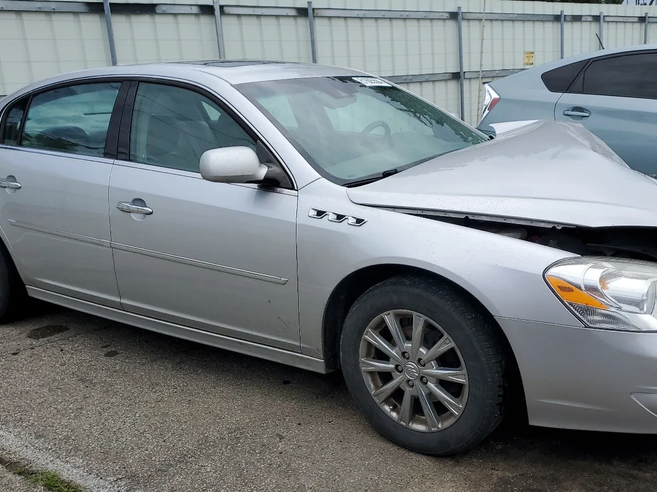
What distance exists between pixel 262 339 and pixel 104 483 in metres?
0.89

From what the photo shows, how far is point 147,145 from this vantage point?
371 centimetres

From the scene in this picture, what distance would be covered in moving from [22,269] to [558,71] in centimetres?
477

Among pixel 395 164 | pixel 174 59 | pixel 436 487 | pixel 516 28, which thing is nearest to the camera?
pixel 436 487

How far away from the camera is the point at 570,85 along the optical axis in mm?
6595

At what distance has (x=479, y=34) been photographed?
13.4m

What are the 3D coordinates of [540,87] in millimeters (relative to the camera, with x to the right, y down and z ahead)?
(1901, -1426, 6760)

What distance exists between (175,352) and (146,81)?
4.78 ft

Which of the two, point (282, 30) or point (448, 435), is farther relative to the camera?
point (282, 30)

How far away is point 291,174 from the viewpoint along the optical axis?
3.21 metres

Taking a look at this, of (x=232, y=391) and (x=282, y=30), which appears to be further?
(x=282, y=30)

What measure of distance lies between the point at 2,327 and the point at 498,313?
327 centimetres

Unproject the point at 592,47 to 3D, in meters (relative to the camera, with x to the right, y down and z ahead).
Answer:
(5.60, -4.22, 15.96)

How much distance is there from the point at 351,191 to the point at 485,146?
3.15ft

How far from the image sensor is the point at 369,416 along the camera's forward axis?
10.1ft

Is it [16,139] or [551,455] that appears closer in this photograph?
[551,455]

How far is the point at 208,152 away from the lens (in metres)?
3.08

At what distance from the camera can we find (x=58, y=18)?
847cm

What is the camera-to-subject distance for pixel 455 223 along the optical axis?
2854mm

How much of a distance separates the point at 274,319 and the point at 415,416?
74 cm

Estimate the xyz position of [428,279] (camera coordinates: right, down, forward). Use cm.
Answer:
(38, 13, 284)

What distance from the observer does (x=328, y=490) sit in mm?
2753

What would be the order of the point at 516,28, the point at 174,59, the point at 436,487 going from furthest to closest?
1. the point at 516,28
2. the point at 174,59
3. the point at 436,487
